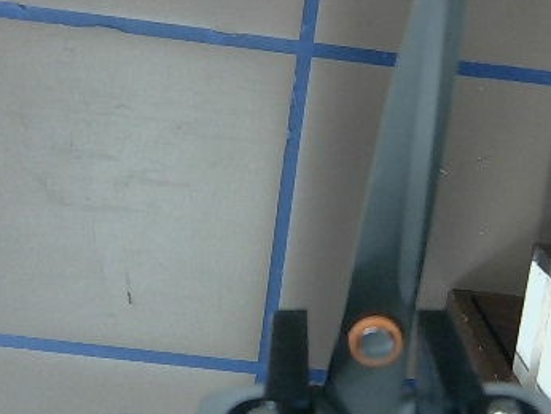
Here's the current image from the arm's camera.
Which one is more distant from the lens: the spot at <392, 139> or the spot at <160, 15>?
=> The spot at <160, 15>.
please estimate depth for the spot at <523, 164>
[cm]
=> 51.2 cm.
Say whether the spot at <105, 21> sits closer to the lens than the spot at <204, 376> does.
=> Yes.
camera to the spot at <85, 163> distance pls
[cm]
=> 52.4 cm.
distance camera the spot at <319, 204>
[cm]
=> 52.6 cm.
